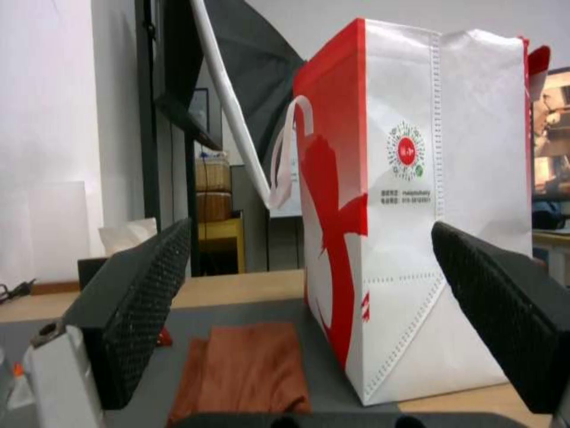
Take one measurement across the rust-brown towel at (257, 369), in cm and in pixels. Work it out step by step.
True span ≈ 14.3 cm
Opposite edges: (182, 376), (301, 366)
Apparent span = √((301 − 182)² + (376 − 366)²) = 119 px
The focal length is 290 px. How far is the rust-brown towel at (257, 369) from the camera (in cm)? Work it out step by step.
Distance = focal length × true span ÷ apparent span = 290 × 14.3 ÷ 119 = 34.8 cm
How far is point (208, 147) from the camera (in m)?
1.57
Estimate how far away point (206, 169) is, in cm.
241.4
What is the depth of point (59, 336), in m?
0.06
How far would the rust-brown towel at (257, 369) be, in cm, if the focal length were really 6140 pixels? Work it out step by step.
Distance = focal length × true span ÷ apparent span = 6140 × 14.3 ÷ 119 = 737.8 cm
